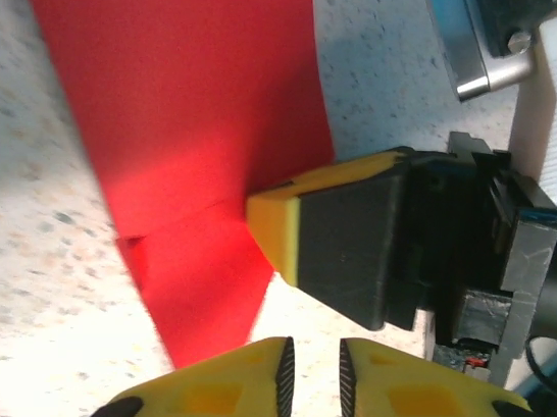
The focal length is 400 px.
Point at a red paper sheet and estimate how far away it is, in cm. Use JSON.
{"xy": [187, 67], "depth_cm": 14.5}
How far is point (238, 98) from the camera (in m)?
0.16
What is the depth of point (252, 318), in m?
0.18
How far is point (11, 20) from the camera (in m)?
0.12
